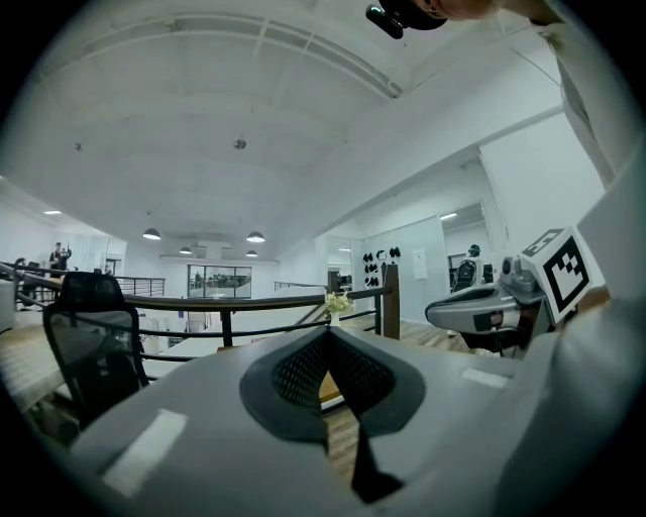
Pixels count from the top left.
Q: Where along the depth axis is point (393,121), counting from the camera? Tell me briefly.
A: I'd say 1.51 m.
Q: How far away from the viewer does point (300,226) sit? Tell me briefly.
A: The depth is 3.98 m.
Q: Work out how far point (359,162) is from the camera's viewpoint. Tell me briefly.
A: Its depth is about 2.09 m.
